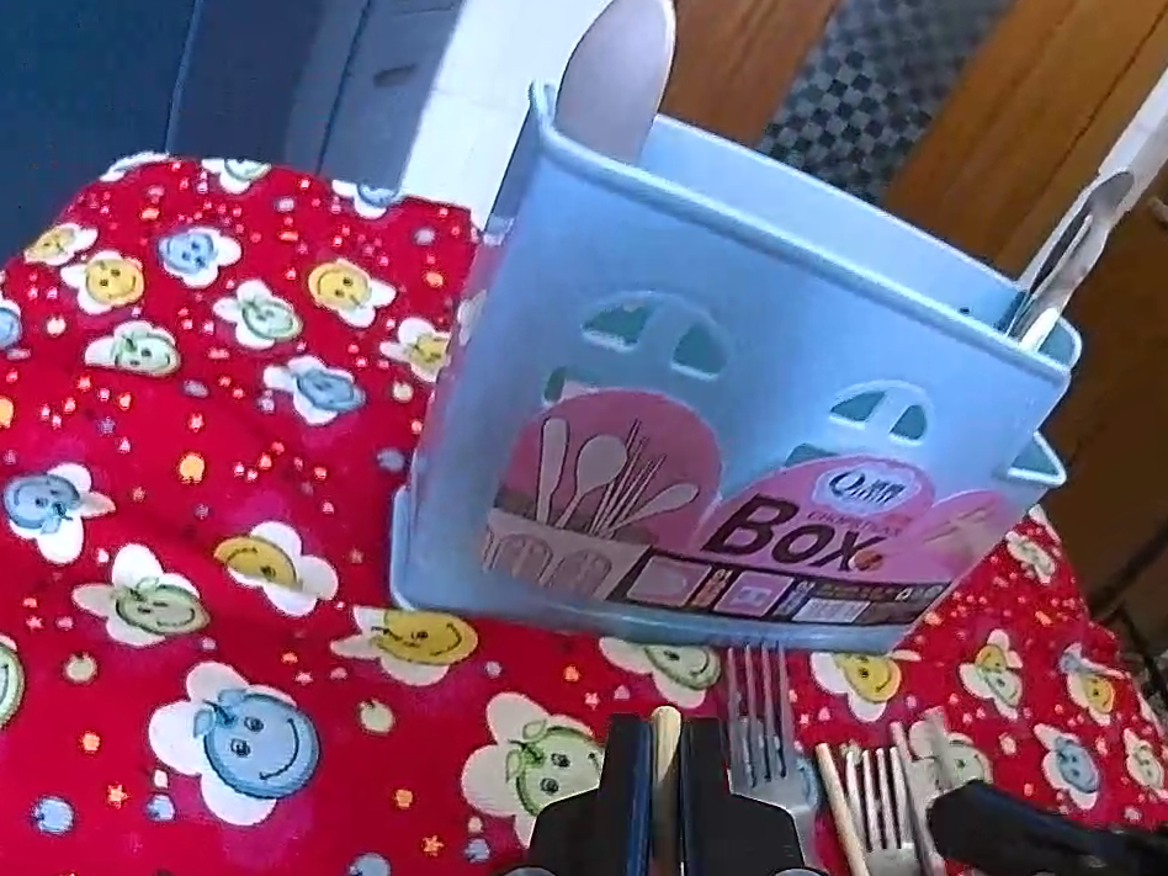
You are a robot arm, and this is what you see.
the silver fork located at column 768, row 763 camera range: 21.4 cm
